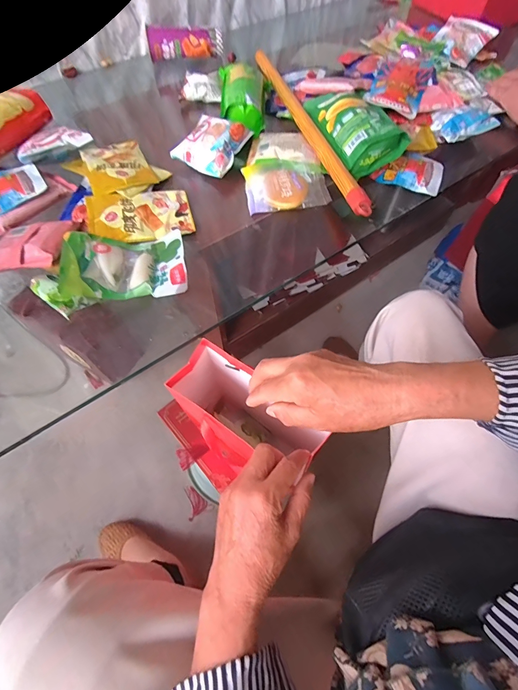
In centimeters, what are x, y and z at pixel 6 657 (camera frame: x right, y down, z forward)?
(-19.7, 24.4, 26.1)

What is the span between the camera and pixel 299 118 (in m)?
0.614

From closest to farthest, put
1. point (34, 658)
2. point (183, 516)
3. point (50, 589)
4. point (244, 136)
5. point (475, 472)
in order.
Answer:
point (34, 658), point (50, 589), point (475, 472), point (244, 136), point (183, 516)

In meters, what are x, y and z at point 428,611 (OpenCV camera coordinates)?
(0.137, 0.215, 0.270)

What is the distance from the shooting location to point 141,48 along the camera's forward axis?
80.9cm

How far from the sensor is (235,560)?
289 millimetres

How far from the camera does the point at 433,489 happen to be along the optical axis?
39.4cm

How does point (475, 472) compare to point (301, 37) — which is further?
point (301, 37)

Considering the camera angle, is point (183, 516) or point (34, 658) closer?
point (34, 658)

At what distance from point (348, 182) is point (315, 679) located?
587 mm

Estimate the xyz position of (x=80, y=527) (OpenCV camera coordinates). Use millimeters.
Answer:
(-391, 398, 729)

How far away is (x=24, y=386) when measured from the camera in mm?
906

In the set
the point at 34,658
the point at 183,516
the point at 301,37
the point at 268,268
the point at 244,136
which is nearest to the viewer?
the point at 34,658

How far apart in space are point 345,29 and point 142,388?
131.6 cm

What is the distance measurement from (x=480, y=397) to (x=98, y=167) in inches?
24.17

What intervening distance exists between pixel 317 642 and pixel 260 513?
0.562 feet

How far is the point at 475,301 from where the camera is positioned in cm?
70.0

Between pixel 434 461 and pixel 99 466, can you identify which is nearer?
pixel 434 461

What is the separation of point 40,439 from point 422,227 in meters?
1.289

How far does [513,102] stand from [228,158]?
1.905 ft

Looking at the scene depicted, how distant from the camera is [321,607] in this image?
0.370 meters

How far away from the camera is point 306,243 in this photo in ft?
5.149

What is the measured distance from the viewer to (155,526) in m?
0.723
